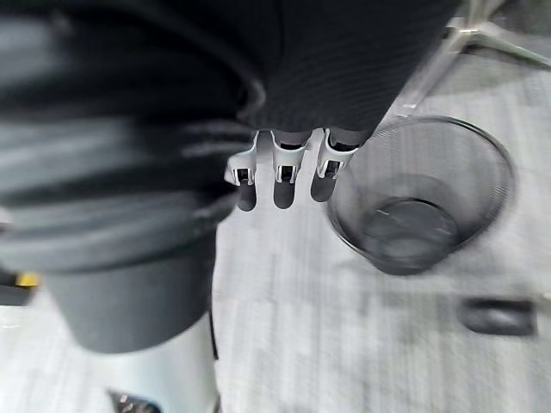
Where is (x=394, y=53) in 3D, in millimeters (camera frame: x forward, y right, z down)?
(63, 31, -40)

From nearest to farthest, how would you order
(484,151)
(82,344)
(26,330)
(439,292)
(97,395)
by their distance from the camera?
(82,344) < (484,151) < (439,292) < (97,395) < (26,330)

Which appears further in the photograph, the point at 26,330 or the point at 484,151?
the point at 26,330

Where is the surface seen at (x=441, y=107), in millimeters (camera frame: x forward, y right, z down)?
(614, 415, -263)

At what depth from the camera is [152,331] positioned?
0.203ft

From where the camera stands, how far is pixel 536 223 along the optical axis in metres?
0.480

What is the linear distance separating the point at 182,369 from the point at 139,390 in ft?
0.035

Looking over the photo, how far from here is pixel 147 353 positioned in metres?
0.063

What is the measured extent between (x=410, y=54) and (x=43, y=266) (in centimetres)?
9.5

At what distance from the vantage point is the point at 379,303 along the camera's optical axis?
0.551 meters

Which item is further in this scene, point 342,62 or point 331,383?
point 331,383

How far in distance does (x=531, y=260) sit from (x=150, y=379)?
65.5cm

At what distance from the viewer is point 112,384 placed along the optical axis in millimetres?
65

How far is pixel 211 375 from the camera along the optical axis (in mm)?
80

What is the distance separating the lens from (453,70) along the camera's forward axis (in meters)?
0.621

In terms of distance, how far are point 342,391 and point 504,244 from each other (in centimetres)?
43.1

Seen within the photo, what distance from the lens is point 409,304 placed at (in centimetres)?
52.9
